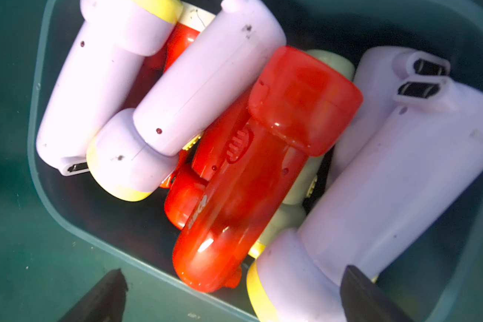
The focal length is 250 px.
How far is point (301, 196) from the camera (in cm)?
14.5
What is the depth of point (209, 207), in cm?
12.4
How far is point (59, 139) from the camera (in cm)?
14.6
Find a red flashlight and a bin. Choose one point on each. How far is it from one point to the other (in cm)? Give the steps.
Red flashlight: pixel (305, 102), depth ≈ 10.4 cm
Bin: pixel (344, 13), depth ≈ 12.6 cm
Gap across the image ≈ 5.4 cm
Depth gap = 12.6 - 10.4 = 2.2 cm
Straight-line distance = √(gap across the image² + depth gap²) = √(5.4² + 2.2²) = 5.8 cm
